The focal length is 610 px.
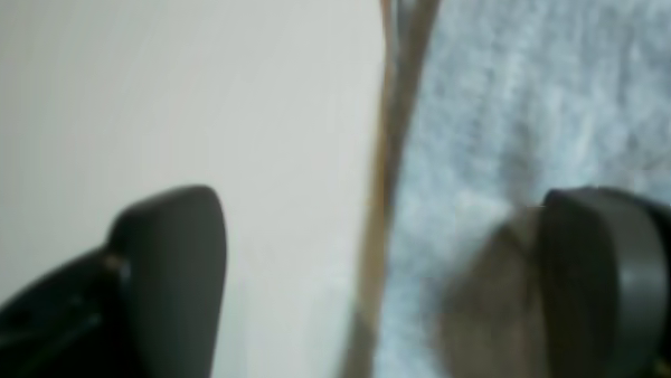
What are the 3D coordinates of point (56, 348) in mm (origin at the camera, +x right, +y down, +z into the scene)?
(-33, 19, 73)

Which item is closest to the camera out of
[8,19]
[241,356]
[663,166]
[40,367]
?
[40,367]

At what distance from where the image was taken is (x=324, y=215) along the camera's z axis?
15.0cm

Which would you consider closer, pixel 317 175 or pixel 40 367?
pixel 40 367

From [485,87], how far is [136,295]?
0.080 m

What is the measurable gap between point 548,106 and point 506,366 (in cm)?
5.4

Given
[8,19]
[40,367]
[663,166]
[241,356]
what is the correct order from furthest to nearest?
1. [8,19]
2. [241,356]
3. [663,166]
4. [40,367]

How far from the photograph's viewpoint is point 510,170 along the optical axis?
0.125m

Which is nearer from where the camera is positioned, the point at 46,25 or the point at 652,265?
the point at 652,265

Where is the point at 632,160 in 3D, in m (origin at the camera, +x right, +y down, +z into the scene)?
(0.060, -0.006, 0.118)

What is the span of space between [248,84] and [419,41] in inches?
1.95

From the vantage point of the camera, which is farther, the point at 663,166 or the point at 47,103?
the point at 47,103

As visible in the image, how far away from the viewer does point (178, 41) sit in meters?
0.183

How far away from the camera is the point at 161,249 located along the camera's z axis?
92 millimetres

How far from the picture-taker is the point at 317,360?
0.146m

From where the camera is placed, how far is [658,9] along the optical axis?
117mm

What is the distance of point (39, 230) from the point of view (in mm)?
195

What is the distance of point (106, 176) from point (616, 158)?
141 mm

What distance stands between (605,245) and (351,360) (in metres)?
0.080

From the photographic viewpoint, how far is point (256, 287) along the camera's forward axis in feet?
0.513

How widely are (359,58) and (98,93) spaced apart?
0.086 meters

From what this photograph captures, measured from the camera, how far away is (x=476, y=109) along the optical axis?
127 millimetres

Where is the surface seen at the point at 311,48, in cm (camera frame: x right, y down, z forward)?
(-0.6, -3.5, 16.2)
